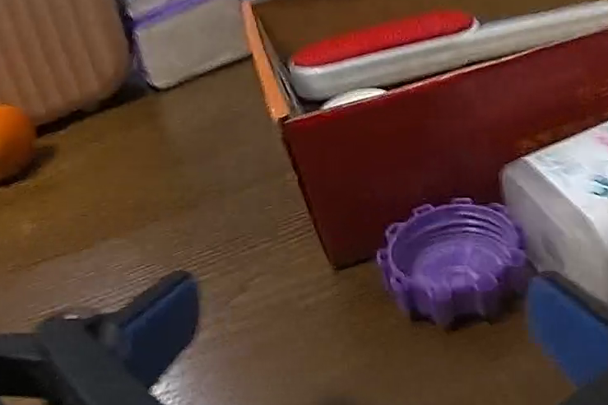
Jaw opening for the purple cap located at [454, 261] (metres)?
0.051 m

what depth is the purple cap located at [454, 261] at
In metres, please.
0.219 m

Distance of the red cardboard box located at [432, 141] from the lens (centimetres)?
24.1 cm

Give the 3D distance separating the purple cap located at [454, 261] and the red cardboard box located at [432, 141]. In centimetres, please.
4.9 cm

